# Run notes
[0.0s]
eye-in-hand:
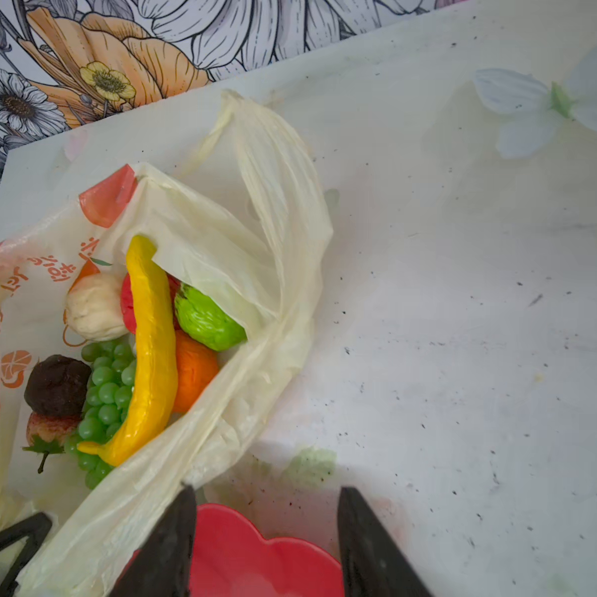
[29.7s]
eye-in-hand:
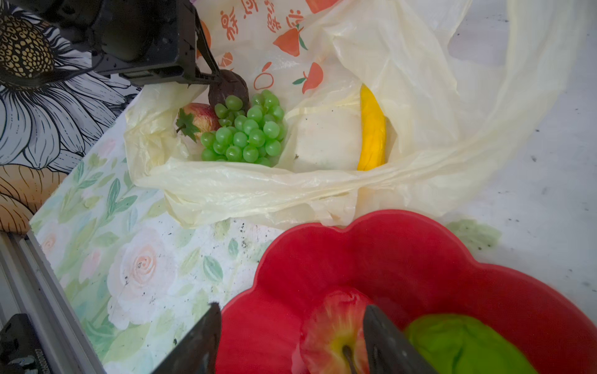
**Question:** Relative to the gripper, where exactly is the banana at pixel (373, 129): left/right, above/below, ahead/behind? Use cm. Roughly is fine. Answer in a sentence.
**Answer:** 9 cm right, 5 cm up and 16 cm forward to get there.

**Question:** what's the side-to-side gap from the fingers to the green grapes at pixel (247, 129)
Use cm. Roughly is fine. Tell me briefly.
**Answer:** Approximately 5 cm left.

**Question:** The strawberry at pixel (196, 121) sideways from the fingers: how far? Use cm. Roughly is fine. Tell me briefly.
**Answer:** Best guess: 13 cm left.

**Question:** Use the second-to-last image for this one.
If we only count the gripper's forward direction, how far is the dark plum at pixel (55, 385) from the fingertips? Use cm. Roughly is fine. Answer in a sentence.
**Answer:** It's 19 cm.

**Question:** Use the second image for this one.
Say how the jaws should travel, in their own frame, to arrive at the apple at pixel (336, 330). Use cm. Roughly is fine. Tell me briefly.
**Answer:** Should be 3 cm right, 4 cm down and 2 cm forward.

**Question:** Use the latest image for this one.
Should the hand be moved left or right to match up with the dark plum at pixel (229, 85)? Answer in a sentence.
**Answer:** Pretty sure it's left.

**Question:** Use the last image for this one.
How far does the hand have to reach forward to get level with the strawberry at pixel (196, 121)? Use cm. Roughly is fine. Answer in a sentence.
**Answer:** I'd say 23 cm.

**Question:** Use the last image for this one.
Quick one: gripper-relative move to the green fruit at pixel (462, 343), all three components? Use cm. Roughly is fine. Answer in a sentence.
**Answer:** 10 cm right, 3 cm down and 1 cm forward to get there.

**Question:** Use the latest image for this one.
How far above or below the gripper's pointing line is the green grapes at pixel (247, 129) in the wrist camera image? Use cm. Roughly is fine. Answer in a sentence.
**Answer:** The green grapes at pixel (247, 129) are 4 cm up.

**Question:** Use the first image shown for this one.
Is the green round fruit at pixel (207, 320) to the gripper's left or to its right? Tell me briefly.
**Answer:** Looks like left.

